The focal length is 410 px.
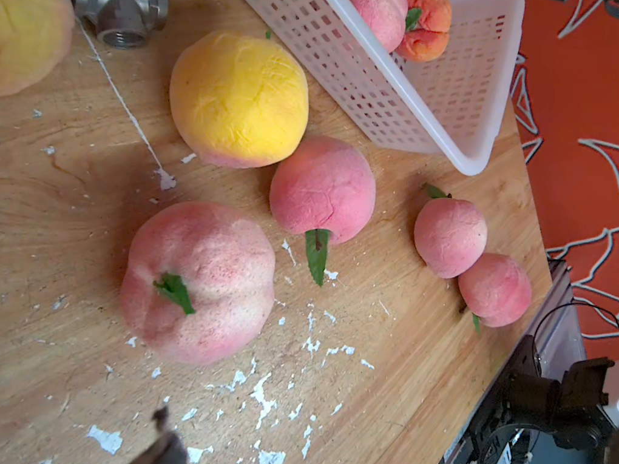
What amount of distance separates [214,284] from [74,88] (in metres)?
0.10

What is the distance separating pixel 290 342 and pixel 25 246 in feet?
0.47

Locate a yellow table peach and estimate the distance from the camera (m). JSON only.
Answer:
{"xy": [236, 100], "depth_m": 0.214}

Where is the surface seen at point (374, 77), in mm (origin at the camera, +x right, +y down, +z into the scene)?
(45, -97, 267)

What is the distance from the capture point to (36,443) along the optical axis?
8.09 inches

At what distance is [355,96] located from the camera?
289 mm

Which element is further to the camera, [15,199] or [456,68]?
[456,68]

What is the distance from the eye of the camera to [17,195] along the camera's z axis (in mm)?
197

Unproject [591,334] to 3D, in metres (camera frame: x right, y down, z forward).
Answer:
(0.517, 0.177, 0.668)

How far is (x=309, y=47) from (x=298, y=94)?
0.06m

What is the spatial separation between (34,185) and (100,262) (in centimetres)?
4.0

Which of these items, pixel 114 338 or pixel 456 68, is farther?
pixel 456 68

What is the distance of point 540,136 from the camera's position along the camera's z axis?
623 millimetres

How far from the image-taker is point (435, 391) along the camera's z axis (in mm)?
356

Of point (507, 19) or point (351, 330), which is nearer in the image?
point (351, 330)

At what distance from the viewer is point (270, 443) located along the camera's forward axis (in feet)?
0.87

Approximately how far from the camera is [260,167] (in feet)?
0.82

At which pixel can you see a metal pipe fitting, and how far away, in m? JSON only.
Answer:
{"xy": [118, 6], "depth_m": 0.211}

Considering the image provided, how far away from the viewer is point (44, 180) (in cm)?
20.2
